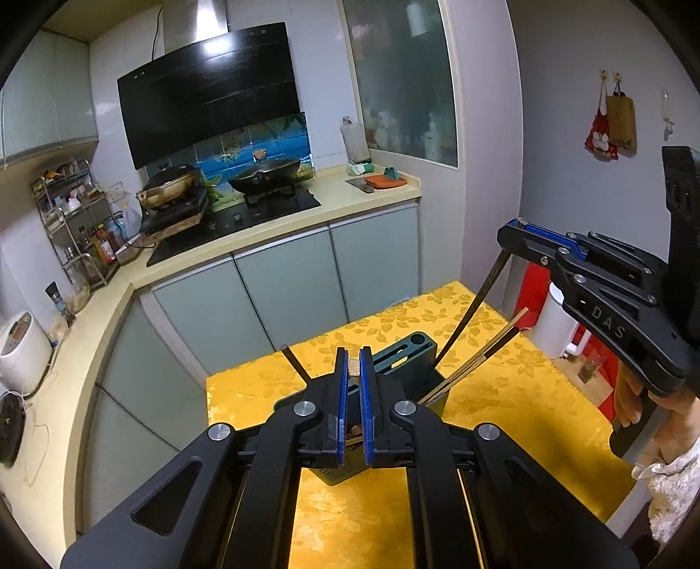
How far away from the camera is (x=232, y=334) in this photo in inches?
42.23

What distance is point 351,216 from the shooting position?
98.3 cm

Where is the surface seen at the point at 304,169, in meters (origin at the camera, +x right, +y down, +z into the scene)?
(-0.242, -0.652, 1.338)

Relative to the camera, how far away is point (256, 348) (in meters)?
1.155

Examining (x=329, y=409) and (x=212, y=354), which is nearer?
(x=329, y=409)

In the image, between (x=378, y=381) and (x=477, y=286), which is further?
(x=477, y=286)

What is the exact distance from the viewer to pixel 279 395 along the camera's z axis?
48.0 centimetres

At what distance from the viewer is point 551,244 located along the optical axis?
12.8cm

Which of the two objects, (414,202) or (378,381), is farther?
(414,202)

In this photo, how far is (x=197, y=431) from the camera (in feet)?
3.040

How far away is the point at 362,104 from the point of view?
119.3 cm

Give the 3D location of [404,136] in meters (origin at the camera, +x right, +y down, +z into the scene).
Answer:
(0.228, -0.647, 0.984)

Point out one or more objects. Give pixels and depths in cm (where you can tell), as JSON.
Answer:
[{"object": "thin light brown wooden chopstick", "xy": [353, 367]}, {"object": "fluffy white sleeve", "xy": [670, 490]}, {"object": "dark grey plastic utensil holder", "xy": [409, 350], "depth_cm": 32.4}, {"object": "long dark chopstick", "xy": [477, 302]}]

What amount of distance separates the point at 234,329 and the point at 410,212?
88.1 cm

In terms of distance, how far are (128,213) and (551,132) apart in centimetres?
276.4

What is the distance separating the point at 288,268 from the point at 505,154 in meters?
0.903

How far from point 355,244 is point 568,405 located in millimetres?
897

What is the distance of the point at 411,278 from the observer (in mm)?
1259
